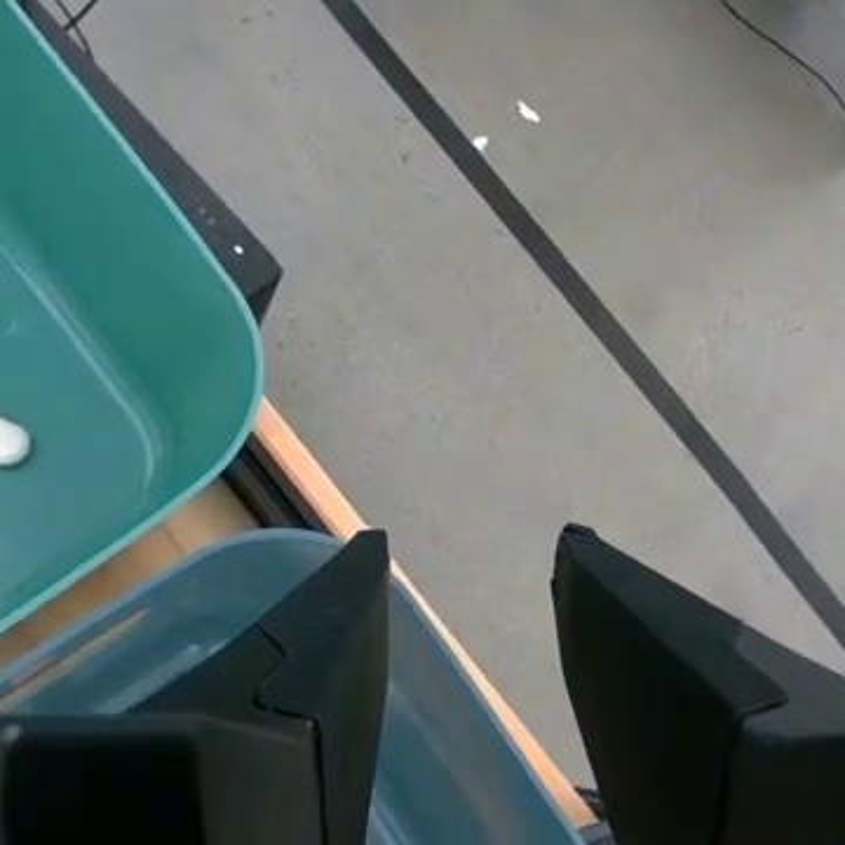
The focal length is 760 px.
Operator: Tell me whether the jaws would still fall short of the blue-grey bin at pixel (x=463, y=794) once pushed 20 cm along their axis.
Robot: No
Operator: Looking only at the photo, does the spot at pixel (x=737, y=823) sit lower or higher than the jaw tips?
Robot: Lower
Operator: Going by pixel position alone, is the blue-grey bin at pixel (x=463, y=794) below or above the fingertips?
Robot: Below
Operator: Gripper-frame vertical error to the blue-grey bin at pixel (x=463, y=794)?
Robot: 16.4 cm down
